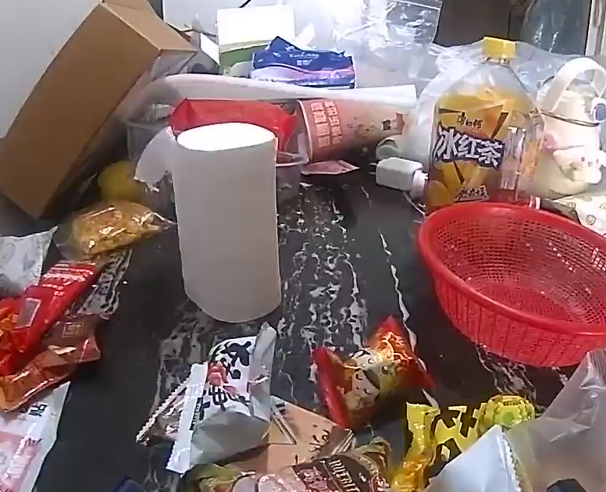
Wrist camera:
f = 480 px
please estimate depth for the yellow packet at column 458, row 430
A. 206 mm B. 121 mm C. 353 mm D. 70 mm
A
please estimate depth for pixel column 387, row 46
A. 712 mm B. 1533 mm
A
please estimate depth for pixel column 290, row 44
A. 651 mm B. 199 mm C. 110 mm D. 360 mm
A
